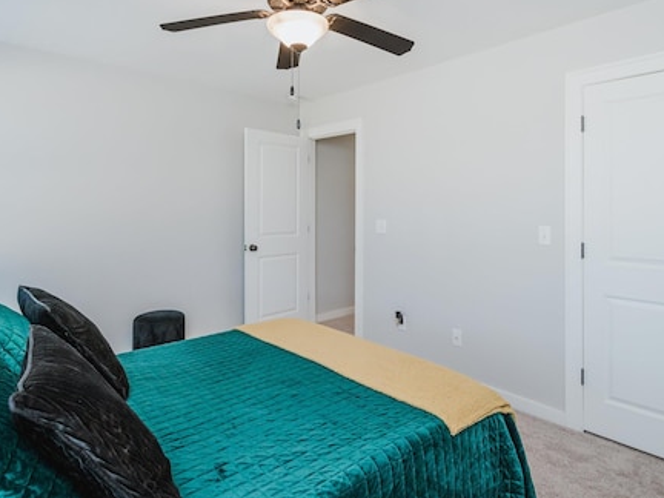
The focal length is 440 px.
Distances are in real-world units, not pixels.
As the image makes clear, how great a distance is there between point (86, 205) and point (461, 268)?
282 cm

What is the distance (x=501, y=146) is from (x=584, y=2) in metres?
0.94

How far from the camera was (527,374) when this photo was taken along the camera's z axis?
279 centimetres

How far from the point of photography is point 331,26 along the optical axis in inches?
75.2

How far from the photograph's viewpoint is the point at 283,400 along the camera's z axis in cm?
164

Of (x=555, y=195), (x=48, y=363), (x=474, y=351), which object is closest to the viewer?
(x=48, y=363)

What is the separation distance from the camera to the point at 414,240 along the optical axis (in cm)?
352

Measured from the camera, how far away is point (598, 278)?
240cm

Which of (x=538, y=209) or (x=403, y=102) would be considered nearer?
(x=538, y=209)

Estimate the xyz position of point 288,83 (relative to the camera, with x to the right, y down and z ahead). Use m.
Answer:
(-0.36, -1.43, 3.84)

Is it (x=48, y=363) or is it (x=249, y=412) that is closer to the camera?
(x=48, y=363)

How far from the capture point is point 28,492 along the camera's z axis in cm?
90

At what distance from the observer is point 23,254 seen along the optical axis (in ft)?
10.9

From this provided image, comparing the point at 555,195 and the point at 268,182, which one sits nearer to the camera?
the point at 555,195

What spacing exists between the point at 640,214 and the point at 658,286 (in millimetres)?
398

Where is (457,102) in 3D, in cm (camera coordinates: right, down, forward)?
(92, -107, 310)

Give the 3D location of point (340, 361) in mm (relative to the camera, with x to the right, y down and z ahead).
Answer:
(49, 496, 1984)

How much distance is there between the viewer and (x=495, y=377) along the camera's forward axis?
2.99 m

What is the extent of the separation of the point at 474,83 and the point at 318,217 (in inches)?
105

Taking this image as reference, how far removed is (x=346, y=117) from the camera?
4046 millimetres

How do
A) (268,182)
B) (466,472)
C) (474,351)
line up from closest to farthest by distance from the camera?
1. (466,472)
2. (474,351)
3. (268,182)

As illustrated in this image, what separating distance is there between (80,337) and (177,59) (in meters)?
2.38

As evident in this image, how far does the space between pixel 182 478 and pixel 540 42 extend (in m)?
2.87
